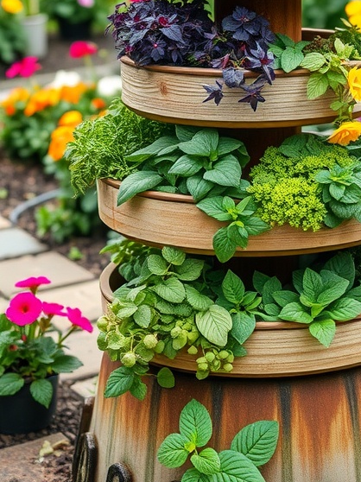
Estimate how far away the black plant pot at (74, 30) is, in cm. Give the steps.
Opposite edges: (58, 28), (91, 31)
Real size ≈ 23.9 cm
Size in the image = sqrt((91 - 58)^2 + (31 - 28)^2) = 33 px
Focal length ≈ 1060 px
Distance from the camera = focal length * real size / size in the image = 1060 * 23.9 / 33 = 767.7 cm
